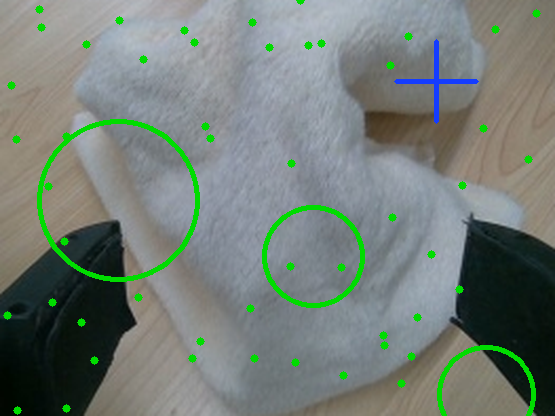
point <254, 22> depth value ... 0.180 m
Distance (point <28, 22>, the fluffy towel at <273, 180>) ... 0.277 m
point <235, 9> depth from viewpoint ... 0.183 m
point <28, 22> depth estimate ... 0.335 m
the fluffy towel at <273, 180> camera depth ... 0.176 m
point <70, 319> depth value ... 0.071 m
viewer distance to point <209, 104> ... 0.183 m
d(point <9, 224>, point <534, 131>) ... 0.311 m
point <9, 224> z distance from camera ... 0.256 m
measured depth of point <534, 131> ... 0.277 m
